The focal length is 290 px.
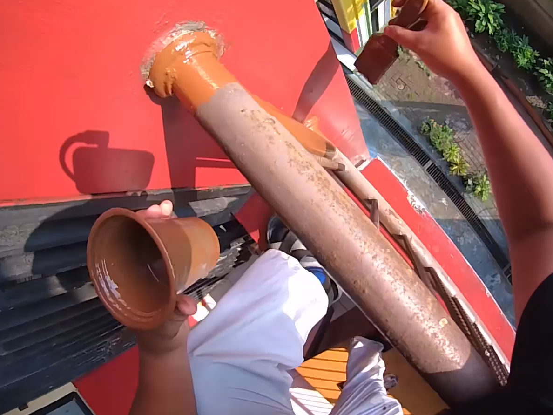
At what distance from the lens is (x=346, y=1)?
3.216 metres

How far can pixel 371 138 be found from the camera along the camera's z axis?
5.345 m

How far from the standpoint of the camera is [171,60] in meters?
0.188

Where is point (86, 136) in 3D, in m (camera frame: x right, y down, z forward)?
(-0.169, -0.060, 0.208)

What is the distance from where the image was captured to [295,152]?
182 millimetres

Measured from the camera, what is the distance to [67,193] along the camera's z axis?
0.796 feet

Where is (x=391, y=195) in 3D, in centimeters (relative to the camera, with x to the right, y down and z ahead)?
(27.0, -2.6, 63.5)

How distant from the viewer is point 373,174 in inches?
25.41

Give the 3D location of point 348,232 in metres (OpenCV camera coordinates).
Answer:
(0.043, 0.015, 0.168)

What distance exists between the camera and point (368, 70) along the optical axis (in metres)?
0.382

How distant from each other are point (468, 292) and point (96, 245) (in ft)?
2.524

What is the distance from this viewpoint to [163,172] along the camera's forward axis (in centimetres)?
36.4

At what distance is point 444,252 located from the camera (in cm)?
61.5
